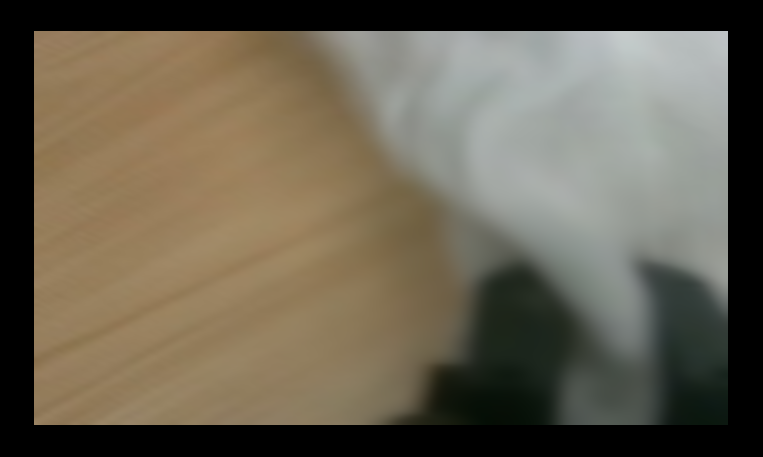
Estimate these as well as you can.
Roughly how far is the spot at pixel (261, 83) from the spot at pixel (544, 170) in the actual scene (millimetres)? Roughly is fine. around 74 millimetres
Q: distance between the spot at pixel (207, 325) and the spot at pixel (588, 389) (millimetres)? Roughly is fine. around 75 millimetres
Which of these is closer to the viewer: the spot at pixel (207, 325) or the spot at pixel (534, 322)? the spot at pixel (534, 322)
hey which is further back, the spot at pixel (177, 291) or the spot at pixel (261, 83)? the spot at pixel (261, 83)
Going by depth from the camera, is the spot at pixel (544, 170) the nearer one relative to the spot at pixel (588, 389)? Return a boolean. false
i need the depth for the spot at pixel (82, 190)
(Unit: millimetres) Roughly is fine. around 163 millimetres
